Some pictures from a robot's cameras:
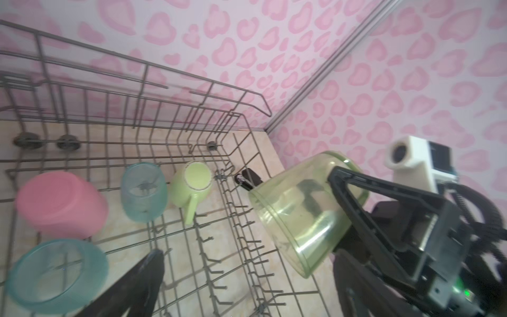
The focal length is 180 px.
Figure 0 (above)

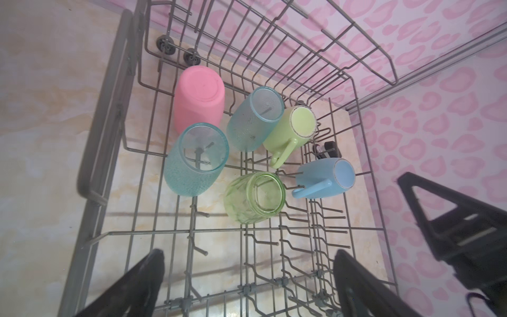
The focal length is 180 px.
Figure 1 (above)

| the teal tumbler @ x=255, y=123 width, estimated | 0.065 meters |
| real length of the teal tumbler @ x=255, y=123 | 0.122 meters |
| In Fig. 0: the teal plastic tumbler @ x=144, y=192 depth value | 0.271 meters |
